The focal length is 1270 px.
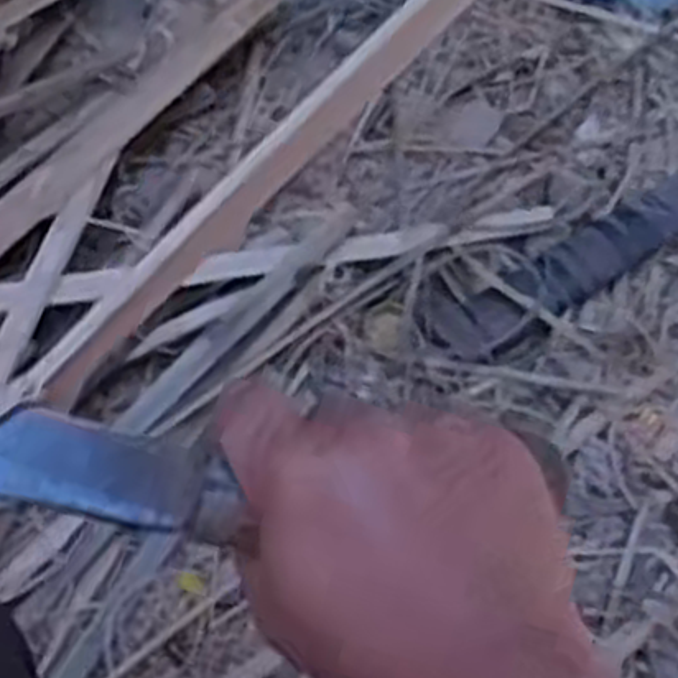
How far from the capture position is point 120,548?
0.838 metres

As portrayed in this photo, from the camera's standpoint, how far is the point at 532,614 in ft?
1.161

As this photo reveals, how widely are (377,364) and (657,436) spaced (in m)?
0.204

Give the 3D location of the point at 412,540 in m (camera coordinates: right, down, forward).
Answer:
(0.021, 0.058, 0.363)

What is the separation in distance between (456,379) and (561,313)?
100 mm

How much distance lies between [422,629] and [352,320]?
0.573m

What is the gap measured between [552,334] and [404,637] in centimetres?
58.4

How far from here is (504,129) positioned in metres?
1.009

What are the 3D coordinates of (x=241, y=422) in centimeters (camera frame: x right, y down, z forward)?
(-3.0, 2.6, 39.1)

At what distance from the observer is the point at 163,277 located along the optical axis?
35.54 inches

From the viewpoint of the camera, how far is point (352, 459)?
37.2 centimetres

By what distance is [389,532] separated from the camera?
36.4 cm

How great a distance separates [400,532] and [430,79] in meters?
0.727

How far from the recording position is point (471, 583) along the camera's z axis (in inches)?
14.08

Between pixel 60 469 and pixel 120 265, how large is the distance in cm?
53.5

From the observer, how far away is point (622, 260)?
942 millimetres

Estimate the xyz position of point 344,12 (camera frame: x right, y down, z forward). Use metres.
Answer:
(0.006, -0.273, 1.081)

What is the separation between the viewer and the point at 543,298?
3.035 ft
